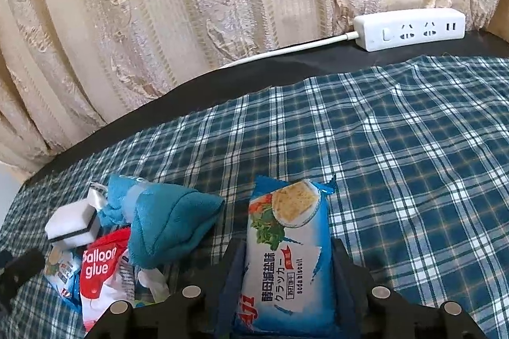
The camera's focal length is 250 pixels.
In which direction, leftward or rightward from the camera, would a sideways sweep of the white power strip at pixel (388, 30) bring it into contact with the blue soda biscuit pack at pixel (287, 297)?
leftward
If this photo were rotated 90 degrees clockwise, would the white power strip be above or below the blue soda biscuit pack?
below
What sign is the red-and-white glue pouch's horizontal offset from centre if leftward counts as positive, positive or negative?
positive
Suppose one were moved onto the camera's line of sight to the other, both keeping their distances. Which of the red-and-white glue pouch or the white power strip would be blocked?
the white power strip
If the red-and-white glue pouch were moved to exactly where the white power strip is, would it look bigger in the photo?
no
